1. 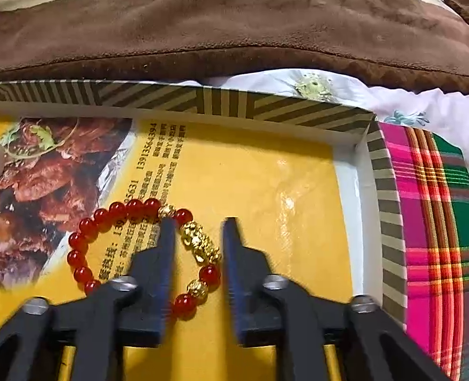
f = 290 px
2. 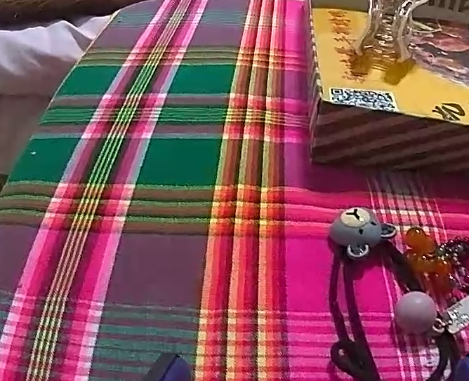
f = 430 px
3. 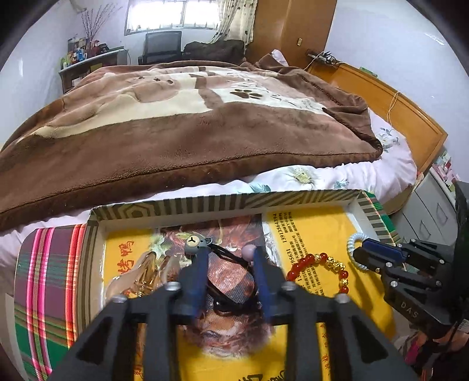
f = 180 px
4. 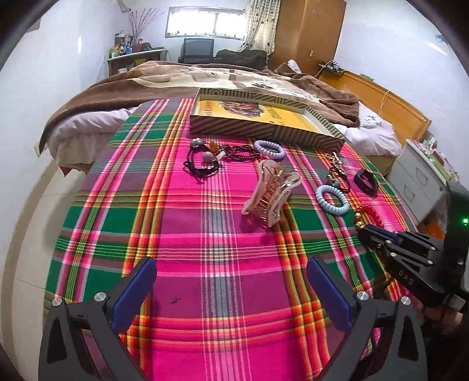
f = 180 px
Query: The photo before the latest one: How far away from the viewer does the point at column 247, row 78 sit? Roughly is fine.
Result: I'd estimate 92 cm.
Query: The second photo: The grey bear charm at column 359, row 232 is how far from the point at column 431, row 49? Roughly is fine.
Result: approx 21 cm
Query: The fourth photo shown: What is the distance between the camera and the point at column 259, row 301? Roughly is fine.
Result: It's 13 cm away.
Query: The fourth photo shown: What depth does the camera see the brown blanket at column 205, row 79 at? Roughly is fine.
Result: That's 79 cm.
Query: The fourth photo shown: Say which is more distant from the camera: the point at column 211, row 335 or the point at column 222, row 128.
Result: The point at column 222, row 128 is further.
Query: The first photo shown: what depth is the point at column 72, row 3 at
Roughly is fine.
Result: The point at column 72, row 3 sits about 37 cm away.
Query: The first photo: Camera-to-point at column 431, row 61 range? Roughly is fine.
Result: I'd estimate 34 cm.
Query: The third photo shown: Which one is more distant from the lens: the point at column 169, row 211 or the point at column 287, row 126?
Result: The more distant is the point at column 287, row 126.
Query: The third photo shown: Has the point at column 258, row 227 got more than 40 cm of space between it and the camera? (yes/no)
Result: No.
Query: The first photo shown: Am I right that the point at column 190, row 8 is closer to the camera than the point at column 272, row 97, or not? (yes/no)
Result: No.
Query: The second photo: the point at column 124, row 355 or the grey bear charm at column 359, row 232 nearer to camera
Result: The point at column 124, row 355 is nearer.
